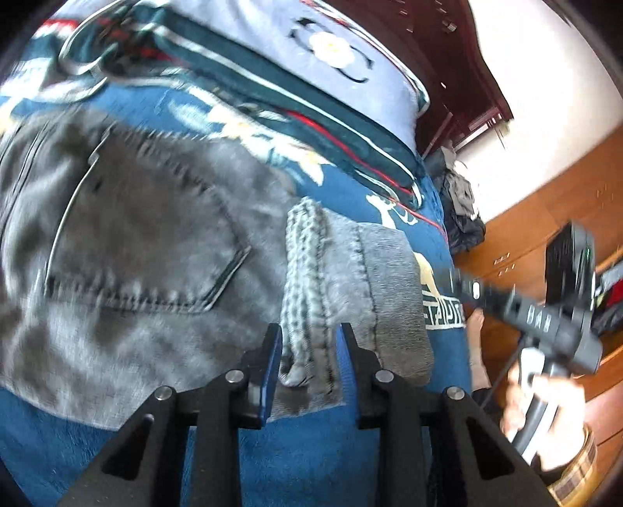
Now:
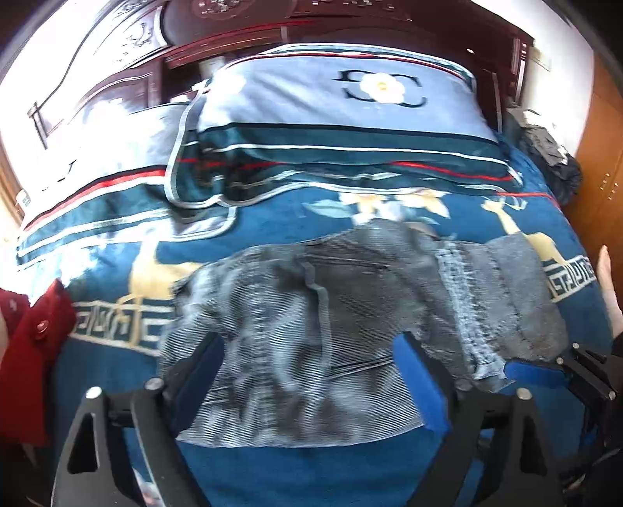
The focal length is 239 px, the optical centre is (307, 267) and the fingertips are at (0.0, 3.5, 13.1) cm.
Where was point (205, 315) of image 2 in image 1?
out of view
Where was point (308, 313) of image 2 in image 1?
[65, 186]
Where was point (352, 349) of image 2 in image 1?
[89, 259]
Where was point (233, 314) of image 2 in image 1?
[7, 168]
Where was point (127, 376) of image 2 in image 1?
out of view
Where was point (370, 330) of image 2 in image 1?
[132, 247]
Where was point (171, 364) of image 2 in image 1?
out of view
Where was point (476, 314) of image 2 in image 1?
[313, 284]
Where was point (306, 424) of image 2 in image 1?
[9, 353]
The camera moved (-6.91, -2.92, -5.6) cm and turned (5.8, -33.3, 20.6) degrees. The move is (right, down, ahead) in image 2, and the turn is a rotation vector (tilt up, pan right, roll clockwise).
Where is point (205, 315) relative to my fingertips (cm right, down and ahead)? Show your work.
Match in image 1: out of view, so can't triangulate
Depth: about 18.0 cm
Right of the camera: about -8.3 cm
Down from the camera: about 3.8 cm
From the fingertips = (right, down, depth) - fingertips = (-8.3, 3.8, 18.0) - (0.0, 3.5, 13.1) = (-8.3, 0.3, 4.9) cm
Between the fingers? no
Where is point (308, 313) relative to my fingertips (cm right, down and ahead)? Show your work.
Match in image 1: (65, 186)
Lens distortion: too large to triangulate
Depth: about 17.6 cm
Right of the camera = (x - centre x) * depth / focal length = (308 - 307) * 17.6 / 239 = 0.1 cm
Down from the camera = (y - centre y) * depth / focal length = (313 - 267) * 17.6 / 239 = 3.4 cm
From the fingertips = (right, down, depth) - fingertips = (0.1, 3.4, 17.6) - (0.0, 3.5, 13.1) = (0.1, -0.1, 4.5) cm
Between the fingers? no
